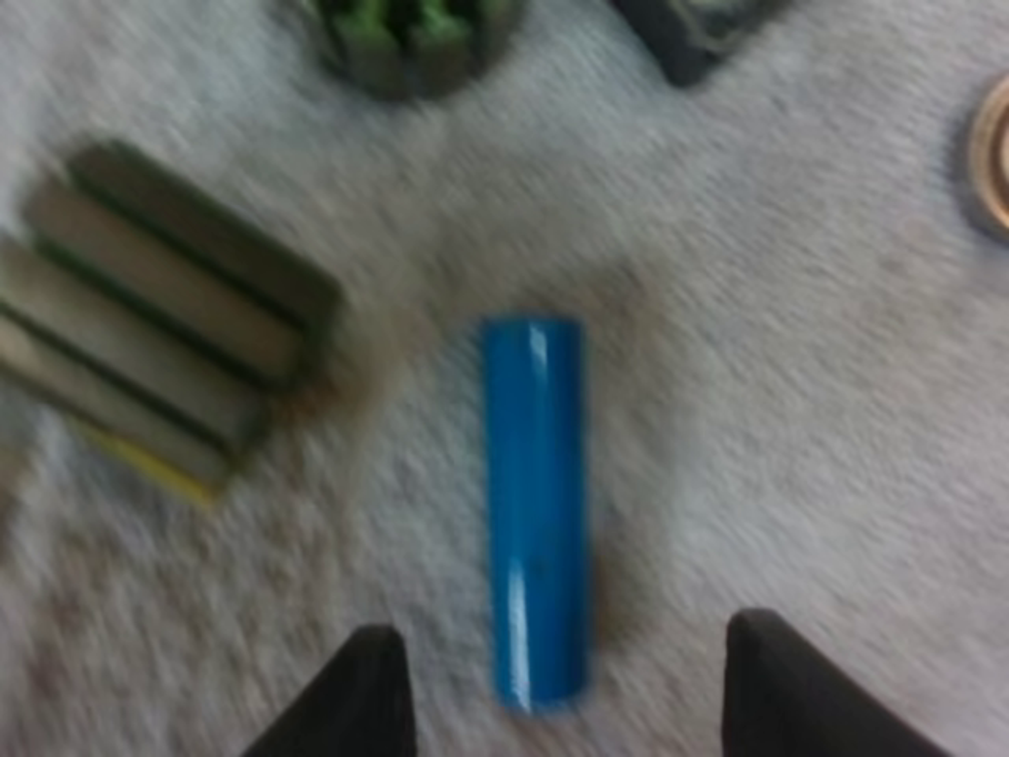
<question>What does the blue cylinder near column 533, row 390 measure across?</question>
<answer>0.015 meters or so.</answer>
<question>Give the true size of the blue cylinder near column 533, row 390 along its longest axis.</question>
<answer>0.061 meters or so.</answer>
